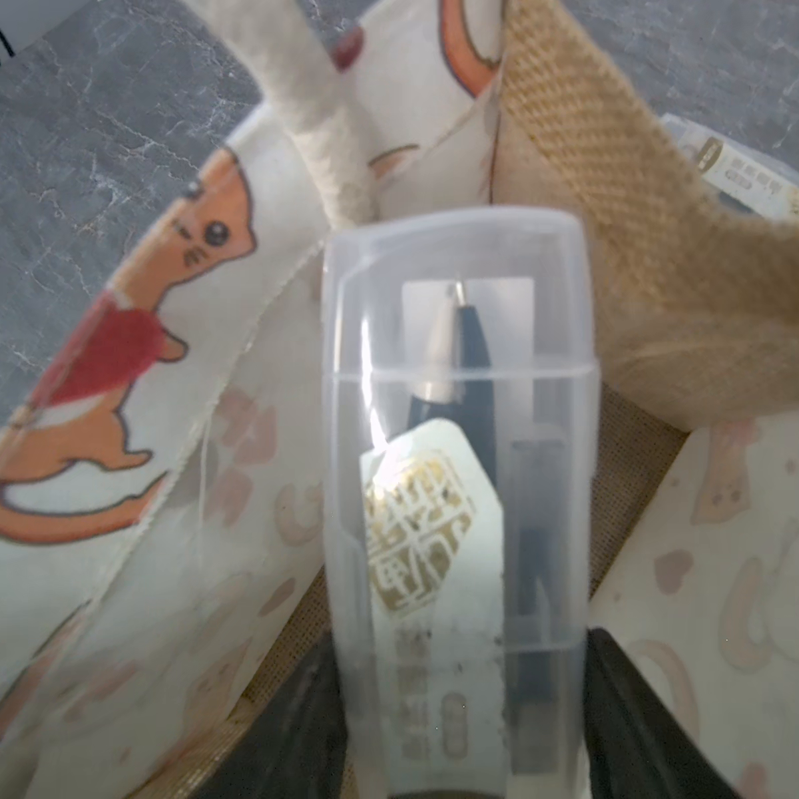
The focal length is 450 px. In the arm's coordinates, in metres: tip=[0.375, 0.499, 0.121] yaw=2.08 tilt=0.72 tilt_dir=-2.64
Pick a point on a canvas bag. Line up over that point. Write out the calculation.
Canvas bag: pixel (29, 653)
Spot straight below the gripper: (464, 653)
Offset right in the picture ≈ -0.076 m
Offset up in the picture ≈ 0.003 m
Picture right, in the arm's axes = (cos(yaw), sin(yaw)) = (cos(2.08), sin(2.08)) = (-0.487, 0.873)
Picture up, in the arm's axes = (-sin(yaw), cos(yaw)) = (-0.873, -0.487)
Move = offset right × picture right + offset up × picture up = -0.076 × (-0.487, 0.873) + 0.003 × (-0.873, -0.487) = (0.034, -0.068) m
Target = tip + move = (0.375, 0.499) + (0.034, -0.068) = (0.409, 0.431) m
Length of the move = √(0.034² + (-0.068)²) = 0.076 m
Lined up already (within 0.02 m)? 0.076 ≥ 0.02, so no
